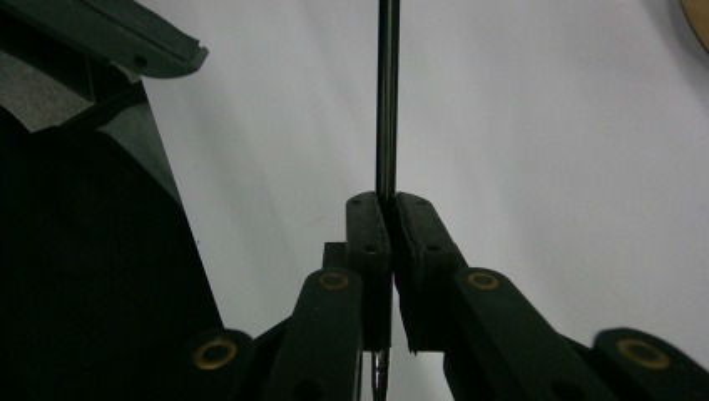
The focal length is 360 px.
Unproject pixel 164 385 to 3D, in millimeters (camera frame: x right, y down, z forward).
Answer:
(-25, 25, 49)

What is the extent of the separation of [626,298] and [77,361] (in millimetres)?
305

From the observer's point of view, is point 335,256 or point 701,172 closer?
point 335,256

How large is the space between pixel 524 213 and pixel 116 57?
0.602 ft

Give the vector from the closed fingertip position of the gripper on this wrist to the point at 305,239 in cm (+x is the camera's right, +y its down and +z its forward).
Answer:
(-3.5, 1.5, 8.8)

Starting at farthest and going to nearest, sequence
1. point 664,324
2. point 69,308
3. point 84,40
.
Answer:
point 69,308, point 664,324, point 84,40

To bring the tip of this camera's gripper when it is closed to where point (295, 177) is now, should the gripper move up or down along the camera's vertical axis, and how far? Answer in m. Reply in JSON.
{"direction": "up", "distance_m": 0.019}

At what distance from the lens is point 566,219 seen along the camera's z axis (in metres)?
0.187

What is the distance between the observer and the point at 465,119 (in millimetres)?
197

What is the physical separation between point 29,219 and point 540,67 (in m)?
0.315

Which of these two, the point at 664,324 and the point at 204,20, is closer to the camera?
the point at 664,324

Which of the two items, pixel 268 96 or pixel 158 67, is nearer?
pixel 158 67

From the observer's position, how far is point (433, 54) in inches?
7.94

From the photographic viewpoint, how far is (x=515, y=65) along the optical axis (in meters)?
0.196

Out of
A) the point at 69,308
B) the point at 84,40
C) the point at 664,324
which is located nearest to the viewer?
the point at 84,40

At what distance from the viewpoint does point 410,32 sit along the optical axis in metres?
0.204

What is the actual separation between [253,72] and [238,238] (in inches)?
3.81

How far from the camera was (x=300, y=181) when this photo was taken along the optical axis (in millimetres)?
204

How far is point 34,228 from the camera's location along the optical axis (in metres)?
0.223

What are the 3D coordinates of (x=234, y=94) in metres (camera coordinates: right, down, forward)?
(-0.070, -0.062, 0.213)

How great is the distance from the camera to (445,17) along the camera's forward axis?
20.3 cm

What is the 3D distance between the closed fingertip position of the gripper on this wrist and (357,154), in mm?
95

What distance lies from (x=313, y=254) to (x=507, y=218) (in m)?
0.105

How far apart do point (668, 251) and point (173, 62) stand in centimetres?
23.0

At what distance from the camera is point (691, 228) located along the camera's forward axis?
18.0 centimetres

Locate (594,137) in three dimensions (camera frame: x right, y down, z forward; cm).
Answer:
(12.6, -3.3, 18.8)

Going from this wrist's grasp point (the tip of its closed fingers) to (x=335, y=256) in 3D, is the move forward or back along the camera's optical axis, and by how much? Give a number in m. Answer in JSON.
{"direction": "back", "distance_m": 0.025}
